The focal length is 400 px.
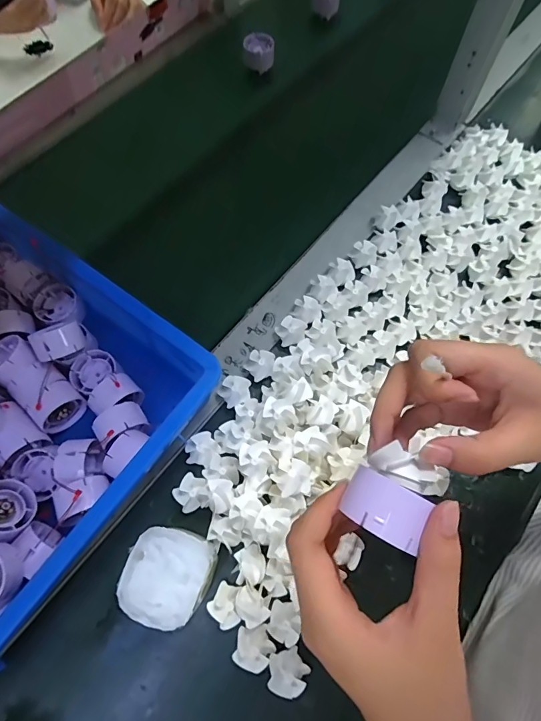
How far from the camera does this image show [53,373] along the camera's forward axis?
39.1 cm

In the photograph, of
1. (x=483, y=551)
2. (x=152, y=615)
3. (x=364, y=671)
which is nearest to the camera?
(x=364, y=671)

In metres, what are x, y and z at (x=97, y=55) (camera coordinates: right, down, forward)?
(-0.245, -0.434, 0.566)

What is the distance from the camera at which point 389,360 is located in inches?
17.03

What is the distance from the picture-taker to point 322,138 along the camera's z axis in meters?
0.81

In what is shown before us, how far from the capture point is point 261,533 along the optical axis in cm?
33.1

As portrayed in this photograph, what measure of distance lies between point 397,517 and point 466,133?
560 mm

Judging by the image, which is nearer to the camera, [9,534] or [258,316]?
[9,534]

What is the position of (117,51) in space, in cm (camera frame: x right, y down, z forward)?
(-22.4, -45.4, 58.5)

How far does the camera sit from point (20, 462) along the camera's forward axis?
14.38 inches

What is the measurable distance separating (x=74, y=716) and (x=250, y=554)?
0.19 meters

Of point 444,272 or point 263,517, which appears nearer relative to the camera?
point 263,517

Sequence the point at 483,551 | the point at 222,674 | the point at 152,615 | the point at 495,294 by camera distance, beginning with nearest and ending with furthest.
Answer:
the point at 152,615 → the point at 222,674 → the point at 483,551 → the point at 495,294

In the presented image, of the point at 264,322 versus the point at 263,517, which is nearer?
the point at 263,517

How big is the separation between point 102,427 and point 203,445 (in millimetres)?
94

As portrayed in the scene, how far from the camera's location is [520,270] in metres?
0.47

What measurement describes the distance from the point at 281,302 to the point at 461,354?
0.919 feet

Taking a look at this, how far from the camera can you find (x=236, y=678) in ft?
1.06

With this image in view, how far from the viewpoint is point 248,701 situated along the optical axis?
1.050ft

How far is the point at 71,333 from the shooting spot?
0.39m

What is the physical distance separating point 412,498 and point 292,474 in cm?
15.9

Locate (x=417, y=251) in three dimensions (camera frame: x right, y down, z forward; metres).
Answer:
(0.174, -0.129, 0.473)

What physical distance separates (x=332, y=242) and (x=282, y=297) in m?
0.10
